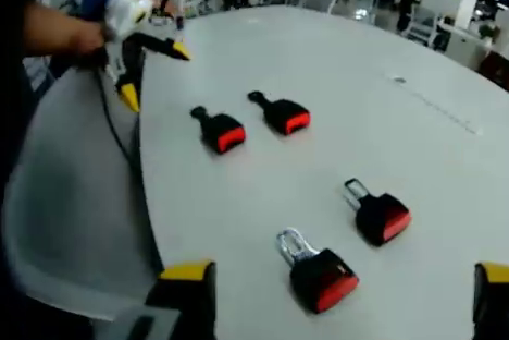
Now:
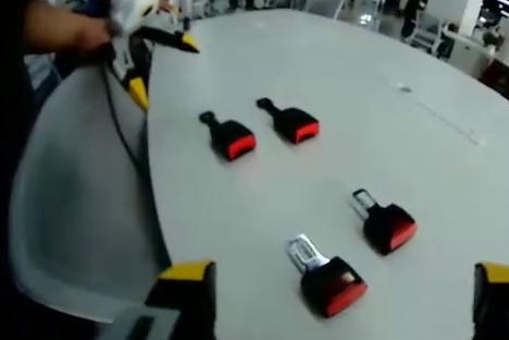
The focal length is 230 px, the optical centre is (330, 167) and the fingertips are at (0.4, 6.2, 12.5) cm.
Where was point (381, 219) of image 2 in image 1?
[373, 209]
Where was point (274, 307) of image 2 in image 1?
[264, 302]
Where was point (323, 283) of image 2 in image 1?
[313, 277]
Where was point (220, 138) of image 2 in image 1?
[210, 132]
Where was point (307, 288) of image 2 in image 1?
[296, 282]
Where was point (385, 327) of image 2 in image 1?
[379, 322]
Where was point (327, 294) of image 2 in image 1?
[318, 288]
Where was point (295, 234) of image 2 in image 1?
[284, 227]
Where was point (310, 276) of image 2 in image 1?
[299, 269]
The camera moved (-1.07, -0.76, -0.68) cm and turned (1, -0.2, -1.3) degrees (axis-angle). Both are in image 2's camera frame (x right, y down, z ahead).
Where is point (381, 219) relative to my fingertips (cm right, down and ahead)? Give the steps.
Same point in image 1: (373, 209)
Lens distortion: small
Without the rotation = (373, 209) rotated by (-1, 0.2, 1.3) degrees = (373, 214)
Shift in x = 373 - 381 = -8 px, too small to triangulate
Depth ≈ 25.3 cm
Right of the camera ≈ 5.8 cm
Down from the camera ≈ 5.9 cm
From the fingertips = (right, down, depth) - fingertips = (5.8, 5.9, 25.3) - (0.4, 6.2, 12.5) = (5.4, -0.3, 12.8) cm
Would the fingertips close on that exact spot? no
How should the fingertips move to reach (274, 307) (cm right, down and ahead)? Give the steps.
Same point in image 1: (264, 302)
Lens distortion: too large to triangulate
Depth ≈ 19.0 cm
Right of the camera ≈ -5.5 cm
Down from the camera ≈ 13.7 cm
From the fingertips = (right, down, depth) - fingertips = (-5.5, 13.7, 19.0) - (0.4, 6.2, 12.5) = (-5.9, 7.5, 6.5) cm
Would the fingertips close on that exact spot? no
